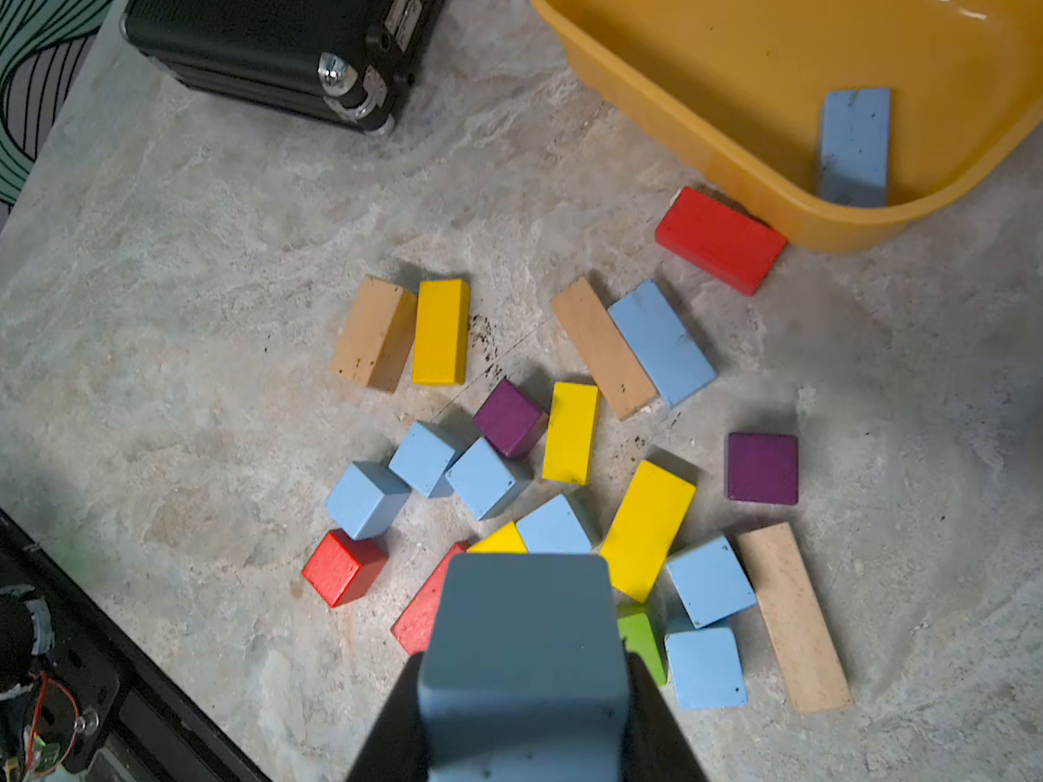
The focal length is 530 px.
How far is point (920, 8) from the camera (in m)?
0.272
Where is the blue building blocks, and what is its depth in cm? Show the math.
Location: (484, 477)
Edge pixels: (460, 457), (509, 503)
Apparent span = √((509 - 460)² + (503 - 457)²) = 67 px
Actual span ≈ 3.4 cm
Depth = focal length · actual span / apparent span = 530 · 3.4 / 67 = 26.9 cm
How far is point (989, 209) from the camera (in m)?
0.254
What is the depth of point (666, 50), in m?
0.312
